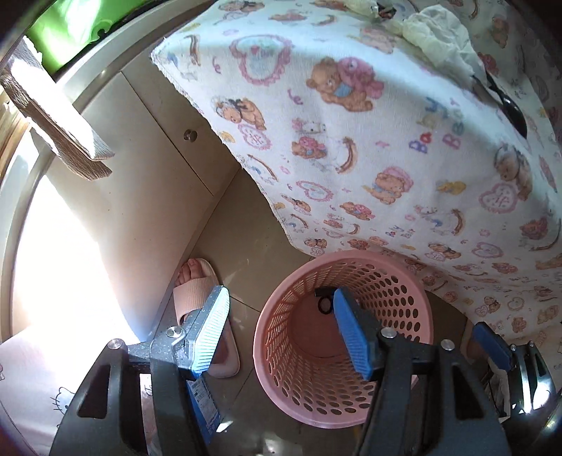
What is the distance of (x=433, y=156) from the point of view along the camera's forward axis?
0.081 meters

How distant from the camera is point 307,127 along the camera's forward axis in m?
0.112

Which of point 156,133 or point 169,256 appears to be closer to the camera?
point 156,133

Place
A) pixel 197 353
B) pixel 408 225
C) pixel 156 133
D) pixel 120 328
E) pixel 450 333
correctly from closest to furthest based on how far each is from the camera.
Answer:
pixel 197 353 → pixel 408 225 → pixel 156 133 → pixel 120 328 → pixel 450 333

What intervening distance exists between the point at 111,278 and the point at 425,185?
0.378 m

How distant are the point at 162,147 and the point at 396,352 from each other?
32.3 centimetres

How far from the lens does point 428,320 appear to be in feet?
0.735

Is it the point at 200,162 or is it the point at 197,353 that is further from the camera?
the point at 200,162

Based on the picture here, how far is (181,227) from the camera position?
0.391 m

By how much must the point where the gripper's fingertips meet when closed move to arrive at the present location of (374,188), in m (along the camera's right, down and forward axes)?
(0.067, -0.067, 0.009)

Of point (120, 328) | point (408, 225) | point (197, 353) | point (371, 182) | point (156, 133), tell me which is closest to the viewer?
point (197, 353)

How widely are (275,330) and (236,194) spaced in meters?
0.329

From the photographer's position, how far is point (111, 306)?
257mm

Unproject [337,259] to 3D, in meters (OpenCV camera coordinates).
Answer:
(0.071, 0.031, 0.256)

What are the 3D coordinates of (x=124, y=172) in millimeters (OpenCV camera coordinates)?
(-189, -75, 207)

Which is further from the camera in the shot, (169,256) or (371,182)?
(169,256)

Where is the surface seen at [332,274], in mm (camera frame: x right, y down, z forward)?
(84, 63, 331)

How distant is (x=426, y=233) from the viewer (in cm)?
15.7

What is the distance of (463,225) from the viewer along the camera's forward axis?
4.45 inches

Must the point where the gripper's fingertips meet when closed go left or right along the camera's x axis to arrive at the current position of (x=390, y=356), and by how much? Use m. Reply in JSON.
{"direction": "right", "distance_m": 0.039}

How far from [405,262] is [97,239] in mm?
440

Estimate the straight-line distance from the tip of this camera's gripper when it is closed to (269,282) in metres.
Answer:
0.336

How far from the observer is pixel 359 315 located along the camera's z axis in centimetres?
8.6

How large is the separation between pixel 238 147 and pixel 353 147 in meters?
0.104

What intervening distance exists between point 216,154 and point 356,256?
311 millimetres

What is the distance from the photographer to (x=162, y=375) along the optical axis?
0.169ft

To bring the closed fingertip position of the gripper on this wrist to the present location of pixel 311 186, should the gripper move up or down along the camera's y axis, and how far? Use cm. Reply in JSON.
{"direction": "up", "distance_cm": 7.6}
